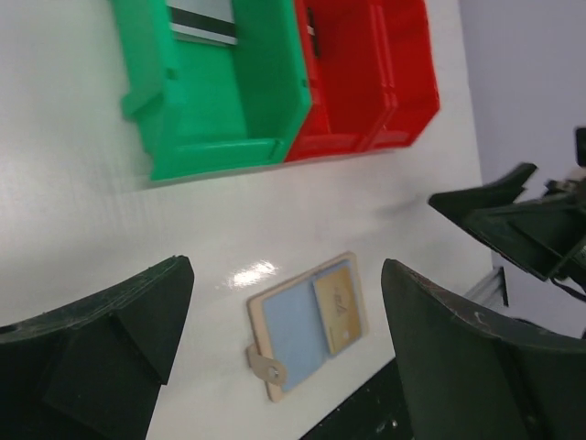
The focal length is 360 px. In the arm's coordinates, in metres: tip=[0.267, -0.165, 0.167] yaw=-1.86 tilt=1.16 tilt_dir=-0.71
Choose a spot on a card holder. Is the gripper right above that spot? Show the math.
Card holder: at (306, 320)
Where the gripper would land: (144, 259)
Offset right in the picture ≈ 0.165 m
Offset up in the picture ≈ -0.060 m
Picture right, in the arm's axes = (cos(yaw), sin(yaw)) = (cos(-1.86), sin(-1.86)) = (-0.285, -0.958)
Picture up, in the arm's axes = (-sin(yaw), cos(yaw)) = (0.958, -0.285)
Move = offset right * picture right + offset up * picture up = 0.165 * (-0.285, -0.958) + (-0.060) * (0.958, -0.285) = (-0.105, -0.141) m
Target = tip + move = (0.267, -0.165) + (-0.105, -0.141) = (0.162, -0.306) m
Length of the move = sqrt((-0.105)^2 + (-0.141)^2) = 0.176 m
Lined up (within 0.02 m)? 0.176 >= 0.02, so no
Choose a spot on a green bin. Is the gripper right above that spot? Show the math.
Green bin: at (214, 107)
Where the gripper would land: (144, 259)
Offset right in the picture ≈ 0.051 m
Offset up in the picture ≈ 0.132 m
Picture right, in the arm's axes = (cos(yaw), sin(yaw)) = (cos(-1.86), sin(-1.86)) = (-0.285, -0.958)
Picture up, in the arm's axes = (-sin(yaw), cos(yaw)) = (0.958, -0.285)
Move = offset right * picture right + offset up * picture up = 0.051 * (-0.285, -0.958) + 0.132 * (0.958, -0.285) = (0.112, -0.086) m
Target = tip + move = (0.267, -0.165) + (0.112, -0.086) = (0.379, -0.251) m
Length of the move = sqrt(0.112^2 + (-0.086)^2) = 0.141 m
Lined up (within 0.02 m)? 0.141 >= 0.02, so no
